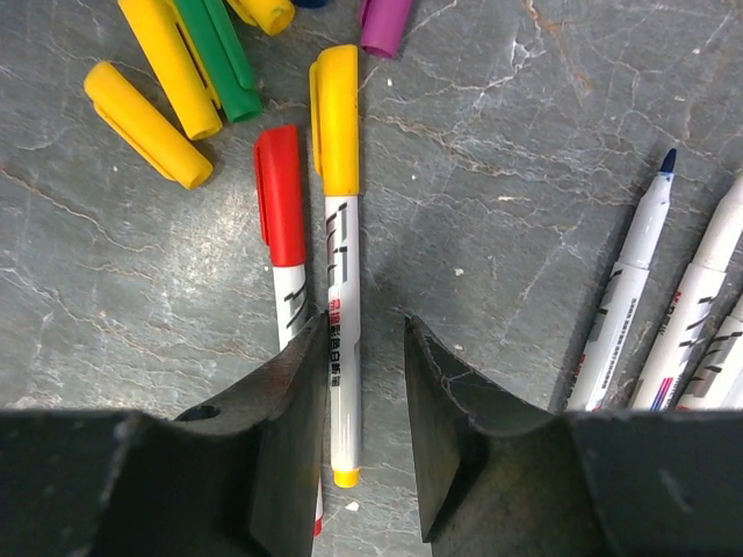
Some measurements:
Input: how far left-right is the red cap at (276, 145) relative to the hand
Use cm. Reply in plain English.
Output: The horizontal offset in the image from the tool tip to the red cap at (276, 145) is 2.6 cm to the left.
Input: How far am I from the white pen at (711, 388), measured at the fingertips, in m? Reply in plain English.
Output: The straight-line distance between the gripper tips and the white pen at (711, 388) is 0.112 m.
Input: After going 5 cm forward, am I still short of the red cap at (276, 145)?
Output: No.
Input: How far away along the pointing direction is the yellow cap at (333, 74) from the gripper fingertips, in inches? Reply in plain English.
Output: The remaining forward travel before the fingers are even with the yellow cap at (333, 74) is 1.7 in.
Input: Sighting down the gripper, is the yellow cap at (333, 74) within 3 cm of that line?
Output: No.
